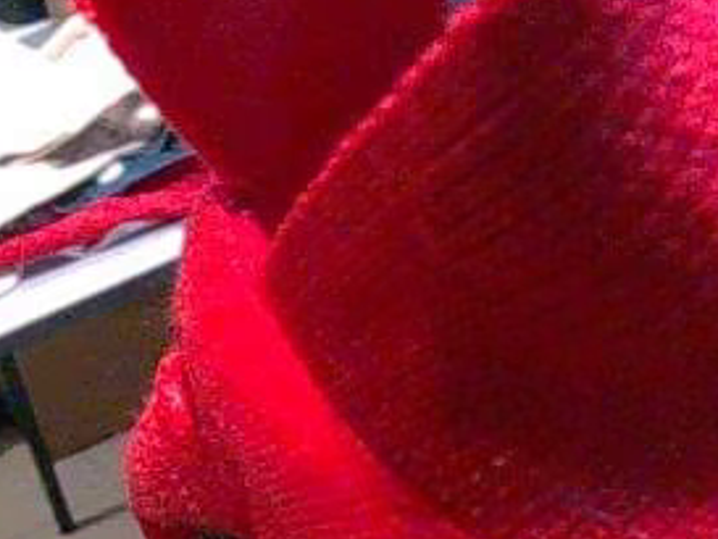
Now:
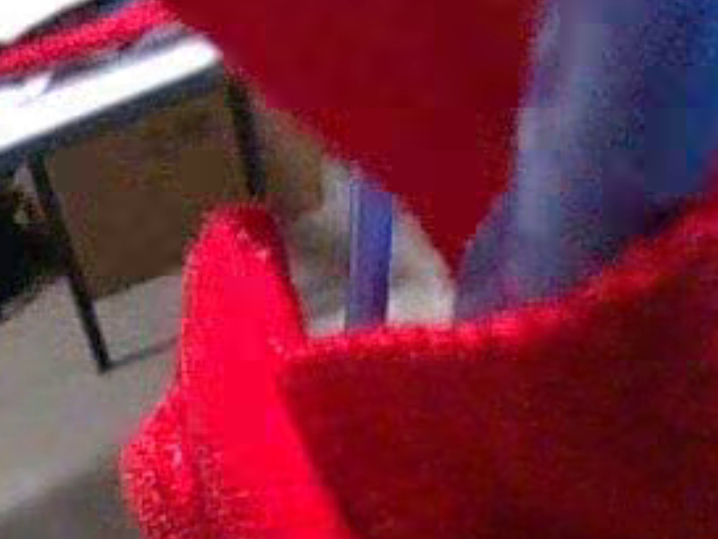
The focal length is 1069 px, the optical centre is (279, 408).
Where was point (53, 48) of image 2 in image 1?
[22, 246]
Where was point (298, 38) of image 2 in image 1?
on the gripper
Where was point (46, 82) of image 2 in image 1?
[14, 280]
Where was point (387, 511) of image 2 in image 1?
on the gripper
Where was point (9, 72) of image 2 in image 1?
out of view
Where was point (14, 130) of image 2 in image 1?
out of view
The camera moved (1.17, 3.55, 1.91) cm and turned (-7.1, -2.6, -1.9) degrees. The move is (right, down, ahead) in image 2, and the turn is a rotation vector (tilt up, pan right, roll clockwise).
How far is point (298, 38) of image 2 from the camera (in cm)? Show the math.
In image 1: it moves with the camera, so can't triangulate
Depth by eye ≈ 5.9 cm
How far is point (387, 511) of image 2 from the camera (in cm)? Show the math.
In image 1: it moves with the camera, so can't triangulate
Depth by eye ≈ 5.4 cm
